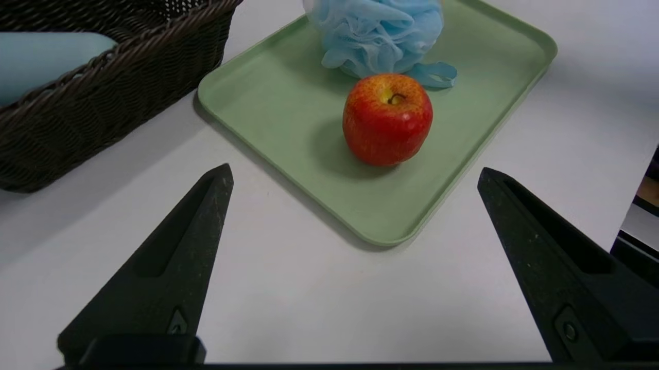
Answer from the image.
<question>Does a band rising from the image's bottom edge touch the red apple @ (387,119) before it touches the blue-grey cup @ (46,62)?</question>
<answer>yes</answer>
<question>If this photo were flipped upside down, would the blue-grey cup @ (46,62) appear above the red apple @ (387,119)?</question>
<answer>no</answer>
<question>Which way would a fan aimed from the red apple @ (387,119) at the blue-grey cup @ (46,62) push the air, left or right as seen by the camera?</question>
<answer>left</answer>
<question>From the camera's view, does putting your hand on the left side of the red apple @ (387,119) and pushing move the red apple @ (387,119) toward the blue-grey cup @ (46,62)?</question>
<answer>no</answer>
